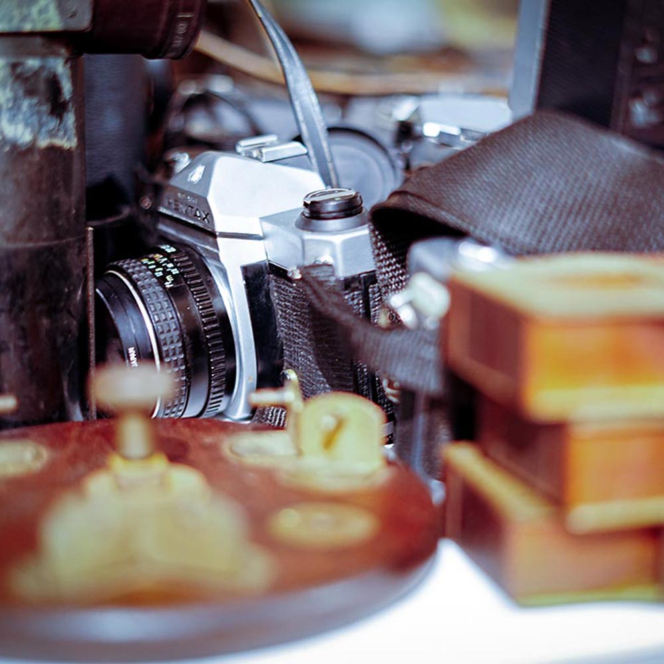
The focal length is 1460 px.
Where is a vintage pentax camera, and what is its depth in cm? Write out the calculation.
Location: (239, 282)
Opposite edges: (153, 415), (321, 180)
Apparent size = sqrt((321 - 153)^2 + (415 - 180)^2) = 289 px
Actual size: about 10.6 cm
Distance from the camera = focal length * actual size / apparent size = 1460 * 10.6 / 289 = 53.6 cm
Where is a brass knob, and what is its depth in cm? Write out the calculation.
Location: (131, 404)
Opposite edges: (127, 367), (137, 458)
Apparent size = sqrt((137 - 127)^2 + (458 - 367)^2) = 92 px
Actual size: about 2.5 cm
Distance from the camera = focal length * actual size / apparent size = 1460 * 2.5 / 92 = 39.7 cm
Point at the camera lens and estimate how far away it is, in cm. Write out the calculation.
Location: (168, 327)
Opposite edges: (127, 260), (219, 412)
Apparent size = sqrt((219 - 127)^2 + (412 - 260)^2) = 178 px
Actual size: about 6.5 cm
Distance from the camera = focal length * actual size / apparent size = 1460 * 6.5 / 178 = 53.3 cm
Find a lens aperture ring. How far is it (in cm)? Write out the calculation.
Location: (208, 328)
Opposite edges: (181, 249), (218, 410)
Apparent size = sqrt((218 - 181)^2 + (410 - 249)^2) = 165 px
Actual size: about 6.1 cm
Distance from the camera = focal length * actual size / apparent size = 1460 * 6.1 / 165 = 54.0 cm
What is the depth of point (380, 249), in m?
0.469
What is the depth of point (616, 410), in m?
0.368
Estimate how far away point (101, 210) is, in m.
0.622
